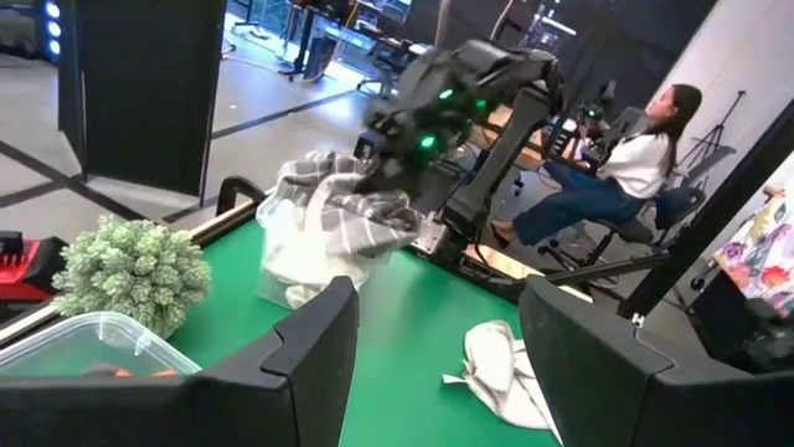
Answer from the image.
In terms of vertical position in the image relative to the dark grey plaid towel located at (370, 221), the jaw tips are further down.
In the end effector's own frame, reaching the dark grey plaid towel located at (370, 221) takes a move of 5 centimetres to the left, 12 centimetres down and 42 centimetres forward.
